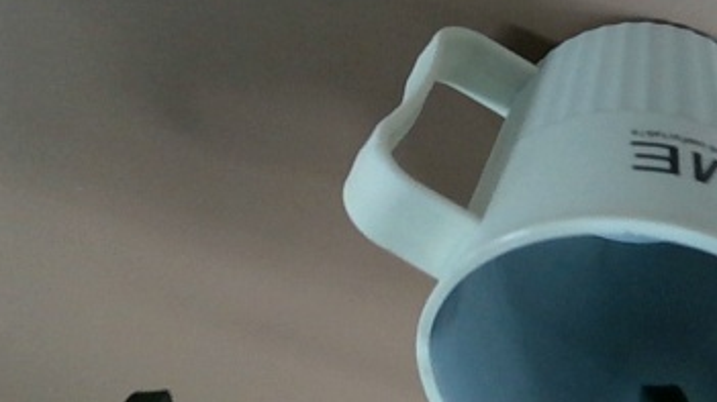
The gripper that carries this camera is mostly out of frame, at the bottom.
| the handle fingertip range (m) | 0.04 |
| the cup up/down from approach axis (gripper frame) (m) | 0.05 up |
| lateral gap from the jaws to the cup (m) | 0.04 right |
